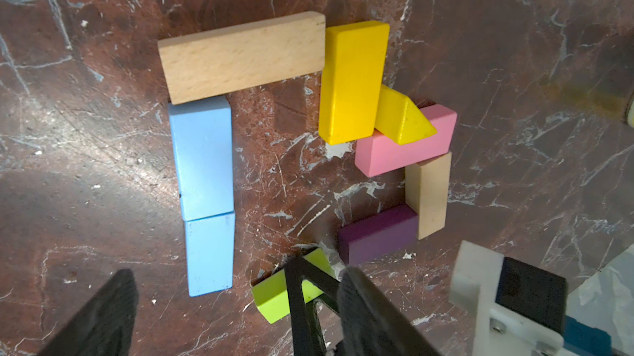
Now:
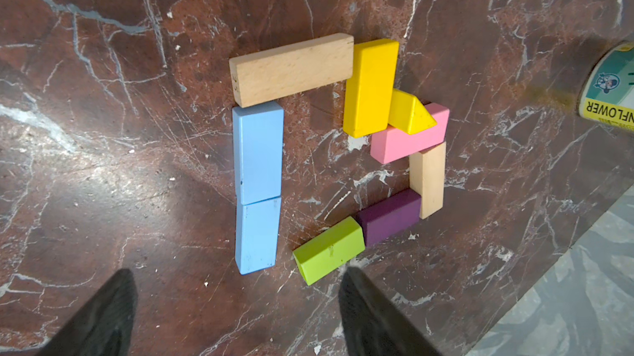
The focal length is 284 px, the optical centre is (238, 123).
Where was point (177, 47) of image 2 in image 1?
[83, 23]
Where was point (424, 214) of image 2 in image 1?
[420, 234]
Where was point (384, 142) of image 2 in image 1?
[370, 152]
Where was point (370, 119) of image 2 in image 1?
[351, 123]
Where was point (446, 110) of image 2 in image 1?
[453, 114]
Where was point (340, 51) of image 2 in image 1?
[306, 36]
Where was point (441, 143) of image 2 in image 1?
[445, 154]
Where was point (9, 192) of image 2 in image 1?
out of view
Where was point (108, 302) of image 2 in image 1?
on the gripper
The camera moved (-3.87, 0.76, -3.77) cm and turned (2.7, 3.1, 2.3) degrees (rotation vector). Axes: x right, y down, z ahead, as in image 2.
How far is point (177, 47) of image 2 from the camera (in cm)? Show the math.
Same point in image 1: (83, 23)
Lens distortion: small, but non-square pixels can throw off triangulation
Depth by eye ≈ 15.3 cm
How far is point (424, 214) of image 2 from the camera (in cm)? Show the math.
Same point in image 1: (420, 234)
Lens distortion: small
With the camera's turn undone = (420, 234) rotated by (-2.7, -3.1, -2.3) degrees = (407, 239)
Parallax in y = 239 − 214 = 25 px
Pixels from centre = 239 − 123 = 116 px
Depth = (focal length × move down − pixels from centre × move ahead) / parallax = (284 × 0.76 − 116 × (-3.77)) / 25 = (215.84 − (-437.32)) / 25 = 653.16 / 25 = 26.1 cm
